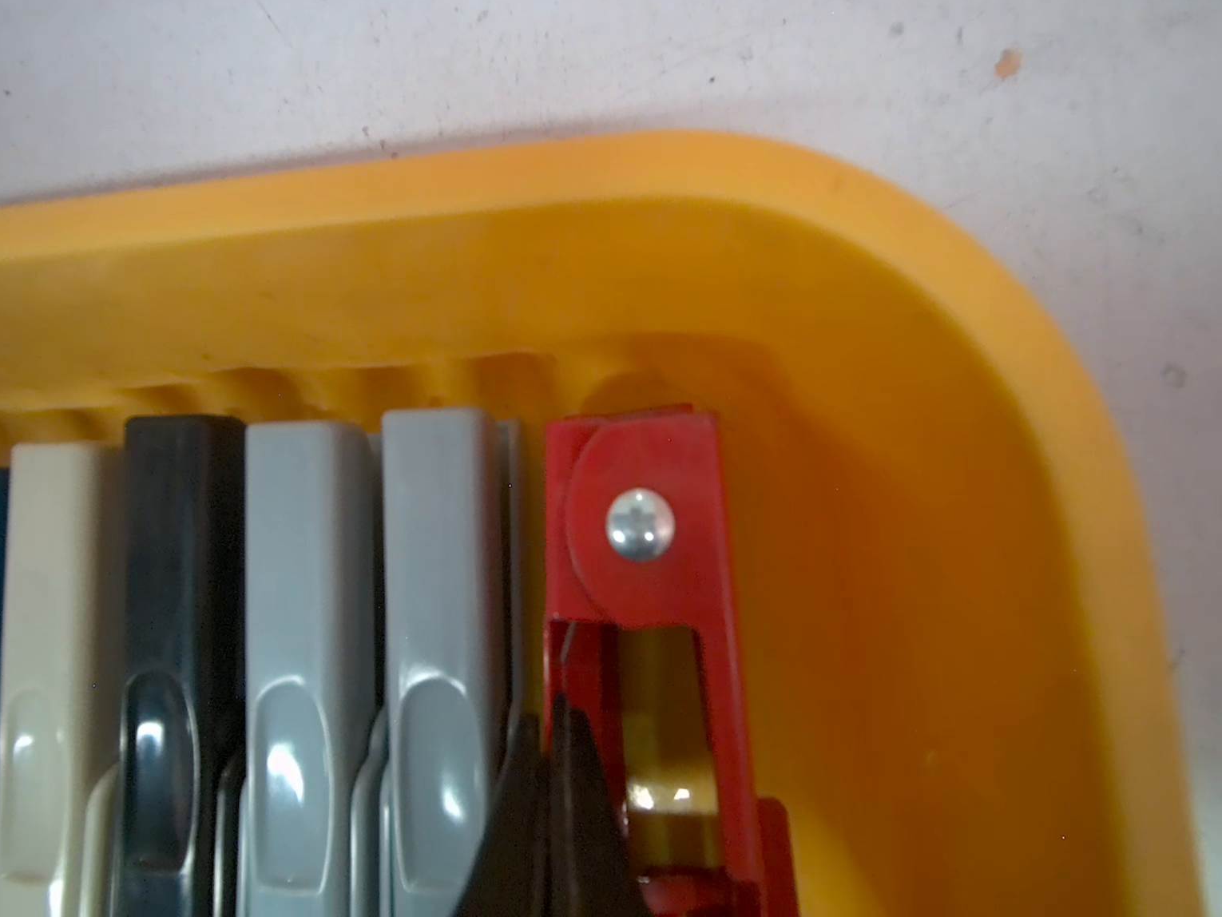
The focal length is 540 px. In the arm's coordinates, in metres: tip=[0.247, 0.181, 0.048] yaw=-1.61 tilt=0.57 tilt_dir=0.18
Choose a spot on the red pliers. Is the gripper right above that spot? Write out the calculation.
Red pliers: at (646, 539)
Going straight down, the gripper lands at: (593, 748)
Gap right in the picture ~ 0.010 m
Gap up in the picture ~ 0.034 m
Picture right, in the arm's axes = (cos(yaw), sin(yaw)) = (cos(-1.61), sin(-1.61)) = (-0.039, -0.999)
Picture up, in the arm's axes = (-sin(yaw), cos(yaw)) = (0.999, -0.039)
Move = gap right * picture right + gap up * picture up = 0.010 * (-0.039, -0.999) + 0.034 * (0.999, -0.039) = (0.034, -0.011) m
New position = tip + move = (0.247, 0.181) + (0.034, -0.011) = (0.281, 0.170) m
Distance to move = sqrt(0.034**2 + (-0.011)**2) = 0.036 m
Lined up (within 0.02 m)? 0.036 >= 0.02, so no
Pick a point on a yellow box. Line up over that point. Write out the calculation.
Yellow box: at (564, 200)
Going straight down, the gripper lands at: (593, 748)
Gap right in the picture ~ -0.002 m
Gap up in the picture ~ 0.077 m
Picture right, in the arm's axes = (cos(yaw), sin(yaw)) = (cos(-1.61), sin(-1.61)) = (-0.039, -0.999)
Picture up, in the arm's axes = (-sin(yaw), cos(yaw)) = (0.999, -0.039)
Move = gap right * picture right + gap up * picture up = -0.002 * (-0.039, -0.999) + 0.077 * (0.999, -0.039) = (0.077, -0.001) m
New position = tip + move = (0.247, 0.181) + (0.077, -0.001) = (0.324, 0.180) m
Distance to move = sqrt(0.077**2 + (-0.001)**2) = 0.077 m
Already lined up (within 0.02 m)? 0.077 >= 0.02, so no
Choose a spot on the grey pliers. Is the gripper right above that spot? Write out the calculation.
Grey pliers: at (439, 580)
Going straight down, the gripper lands at: (593, 748)
Gap right in the picture ~ -0.032 m
Gap up in the picture ~ 0.025 m
Picture right, in the arm's axes = (cos(yaw), sin(yaw)) = (cos(-1.61), sin(-1.61)) = (-0.039, -0.999)
Picture up, in the arm's axes = (-sin(yaw), cos(yaw)) = (0.999, -0.039)
Move = gap right * picture right + gap up * picture up = -0.032 * (-0.039, -0.999) + 0.025 * (0.999, -0.039) = (0.026, 0.031) m
New position = tip + move = (0.247, 0.181) + (0.026, 0.031) = (0.273, 0.212) m
Distance to move = sqrt(0.026**2 + 0.031**2) = 0.040 m
Lined up (within 0.02 m)? 0.040 >= 0.02, so no
